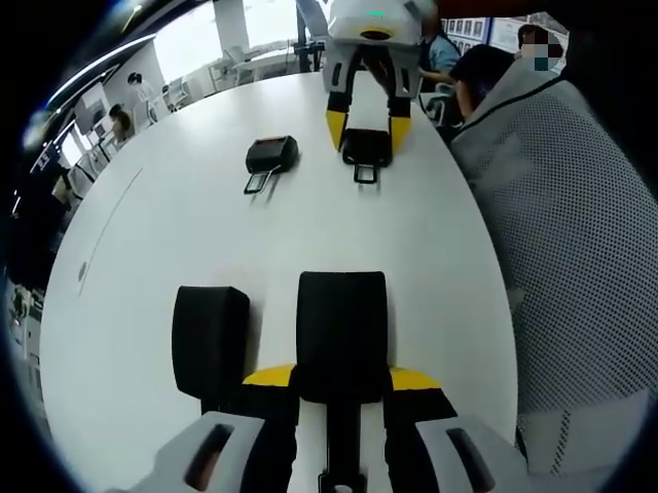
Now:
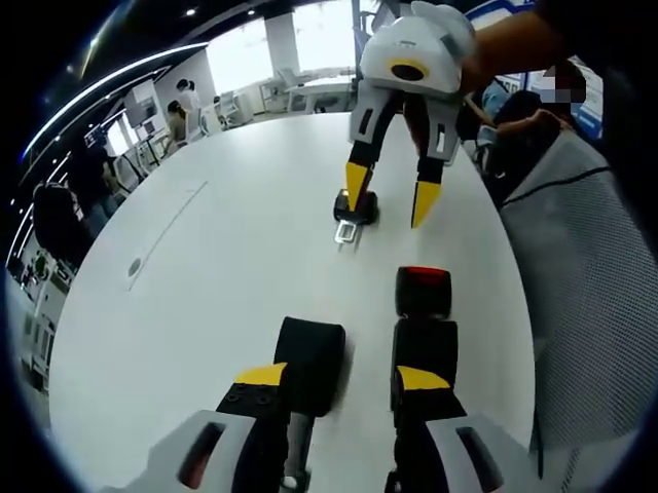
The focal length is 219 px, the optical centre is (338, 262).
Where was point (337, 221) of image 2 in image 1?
[251, 173]
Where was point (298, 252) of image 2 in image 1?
[210, 213]
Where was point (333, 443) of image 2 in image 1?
hidden
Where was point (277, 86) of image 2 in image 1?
[226, 66]
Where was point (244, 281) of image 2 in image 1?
[160, 256]
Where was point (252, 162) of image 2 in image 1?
[182, 138]
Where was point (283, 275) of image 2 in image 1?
[194, 241]
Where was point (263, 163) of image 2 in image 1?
[192, 136]
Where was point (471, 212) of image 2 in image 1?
[413, 146]
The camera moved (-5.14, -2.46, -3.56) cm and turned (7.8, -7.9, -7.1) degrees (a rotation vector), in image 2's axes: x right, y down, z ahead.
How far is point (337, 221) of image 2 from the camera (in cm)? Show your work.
Same point in image 1: (251, 173)
Lens distortion: too large to triangulate
Depth ≈ 27.4 cm
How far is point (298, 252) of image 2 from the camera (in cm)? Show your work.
Same point in image 1: (210, 213)
Lens distortion: too large to triangulate
Depth ≈ 24.9 cm
